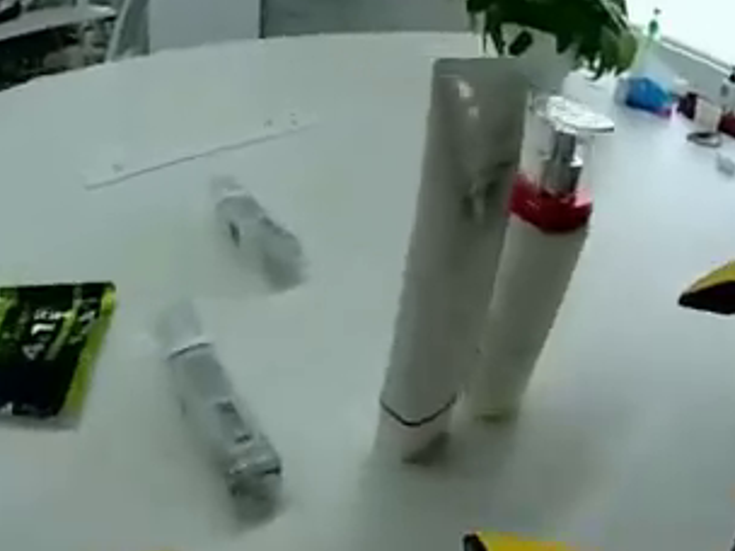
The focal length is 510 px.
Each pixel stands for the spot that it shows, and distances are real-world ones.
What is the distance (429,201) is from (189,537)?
0.174 m

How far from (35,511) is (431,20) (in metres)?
3.030

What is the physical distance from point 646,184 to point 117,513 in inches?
27.71

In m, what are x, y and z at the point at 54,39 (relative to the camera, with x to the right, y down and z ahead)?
(-1.945, -1.563, 2.581)

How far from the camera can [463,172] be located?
156mm

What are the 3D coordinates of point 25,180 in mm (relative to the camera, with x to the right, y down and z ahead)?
(-366, -111, 459)

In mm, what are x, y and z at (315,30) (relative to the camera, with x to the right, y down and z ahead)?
(-330, -1739, 3318)

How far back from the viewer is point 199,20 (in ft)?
8.556

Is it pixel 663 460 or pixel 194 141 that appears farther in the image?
pixel 194 141

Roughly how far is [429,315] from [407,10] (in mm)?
3059

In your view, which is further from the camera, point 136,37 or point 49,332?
point 136,37

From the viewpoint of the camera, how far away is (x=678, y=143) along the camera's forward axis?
34.14 inches

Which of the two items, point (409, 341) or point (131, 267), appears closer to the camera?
point (409, 341)

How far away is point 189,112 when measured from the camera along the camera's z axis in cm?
64.6

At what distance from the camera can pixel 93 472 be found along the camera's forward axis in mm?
213

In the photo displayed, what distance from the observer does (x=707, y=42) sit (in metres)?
1.758

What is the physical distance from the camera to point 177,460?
0.749ft

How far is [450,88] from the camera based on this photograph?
0.138 metres

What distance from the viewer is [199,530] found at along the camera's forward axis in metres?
0.200

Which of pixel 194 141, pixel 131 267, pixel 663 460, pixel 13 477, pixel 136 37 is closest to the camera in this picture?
pixel 13 477

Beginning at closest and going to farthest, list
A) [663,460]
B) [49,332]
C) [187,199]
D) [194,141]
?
[663,460], [49,332], [187,199], [194,141]

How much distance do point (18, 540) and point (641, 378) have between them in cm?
38.3

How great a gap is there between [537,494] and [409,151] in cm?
43.5
